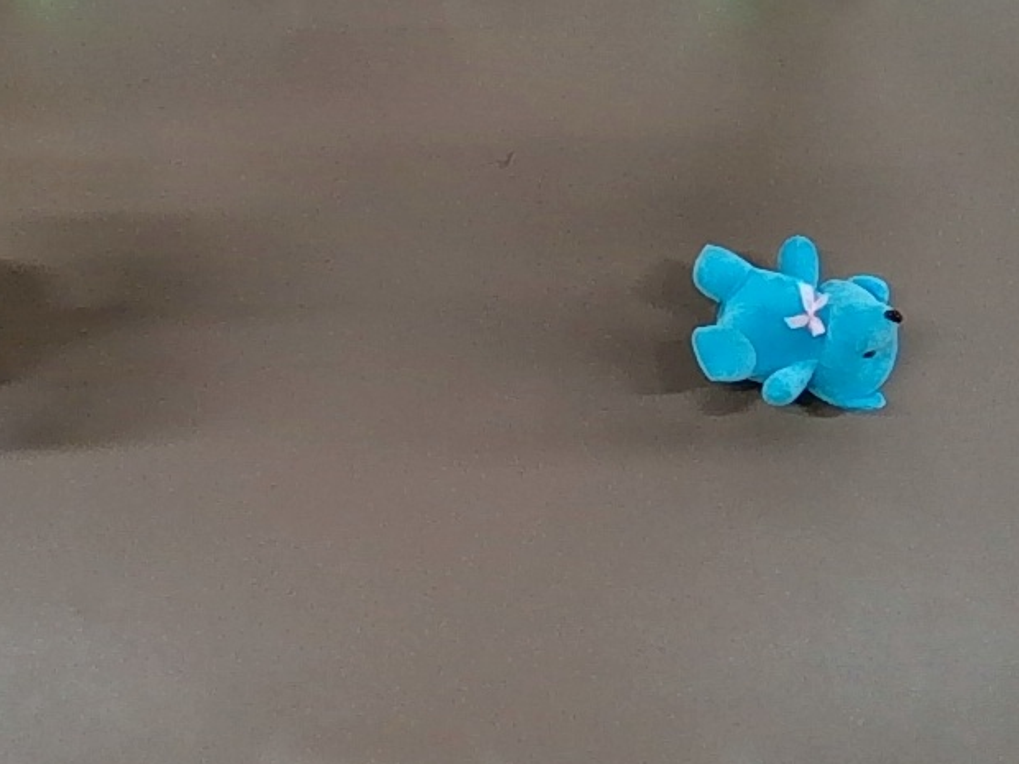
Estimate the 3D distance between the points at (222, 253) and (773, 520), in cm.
62.0
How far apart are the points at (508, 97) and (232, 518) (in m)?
0.56
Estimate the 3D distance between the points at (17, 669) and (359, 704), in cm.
32.3
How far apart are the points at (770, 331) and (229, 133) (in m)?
0.61
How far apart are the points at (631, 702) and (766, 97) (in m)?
0.67
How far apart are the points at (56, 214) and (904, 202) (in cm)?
92.0
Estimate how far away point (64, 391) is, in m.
1.11
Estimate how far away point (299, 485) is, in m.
1.08
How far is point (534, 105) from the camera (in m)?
1.22
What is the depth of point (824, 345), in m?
1.02
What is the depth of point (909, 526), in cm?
105.1
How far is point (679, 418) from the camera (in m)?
1.09
